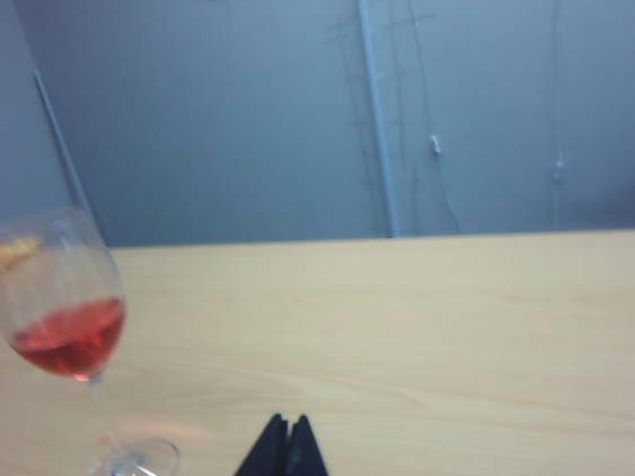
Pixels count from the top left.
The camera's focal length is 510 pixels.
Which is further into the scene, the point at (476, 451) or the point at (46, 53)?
point at (46, 53)

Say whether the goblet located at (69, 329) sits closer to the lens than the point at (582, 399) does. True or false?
True.

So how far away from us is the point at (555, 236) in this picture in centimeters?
66.1

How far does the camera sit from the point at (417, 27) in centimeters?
170.4

